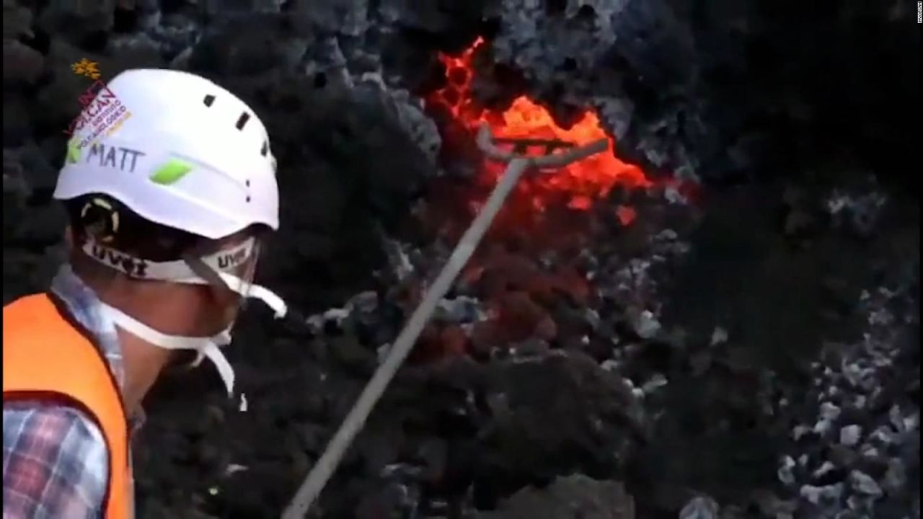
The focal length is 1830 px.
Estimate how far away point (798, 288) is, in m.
2.832
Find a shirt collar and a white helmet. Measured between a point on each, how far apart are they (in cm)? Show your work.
Shirt collar: at (95, 325), depth ≈ 199.7 cm
White helmet: at (177, 183), depth ≈ 204.8 cm
Difference across the image ≈ 17.7 cm
Depth difference = 204.8 - 199.7 = 5.1 cm
Total distance = √(difference across the image² + depth difference²) = √(17.7² + 5.1²) = 18.4 cm
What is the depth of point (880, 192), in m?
2.822
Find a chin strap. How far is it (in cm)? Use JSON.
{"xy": [188, 277], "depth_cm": 207.0}
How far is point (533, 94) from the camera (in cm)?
293.2
